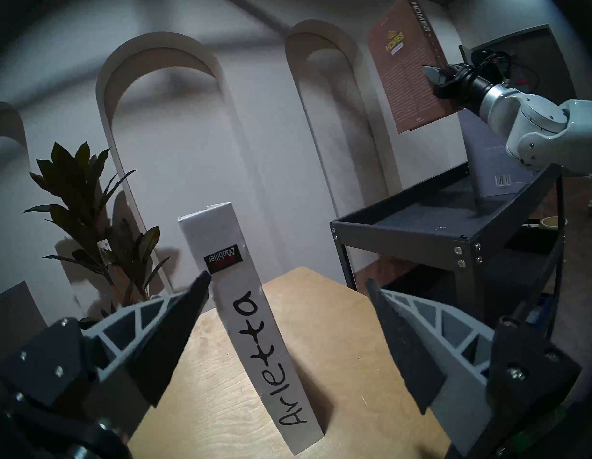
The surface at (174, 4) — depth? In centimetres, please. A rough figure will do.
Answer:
It's 121 cm away.
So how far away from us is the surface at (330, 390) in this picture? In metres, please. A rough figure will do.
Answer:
About 0.29 m.
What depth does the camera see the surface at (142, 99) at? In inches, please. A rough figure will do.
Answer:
That's 54 in.
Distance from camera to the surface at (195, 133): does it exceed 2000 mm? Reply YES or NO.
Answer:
NO
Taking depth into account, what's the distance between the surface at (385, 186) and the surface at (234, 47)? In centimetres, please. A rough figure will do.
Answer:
Looks like 176 cm.
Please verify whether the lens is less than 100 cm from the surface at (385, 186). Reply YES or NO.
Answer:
NO
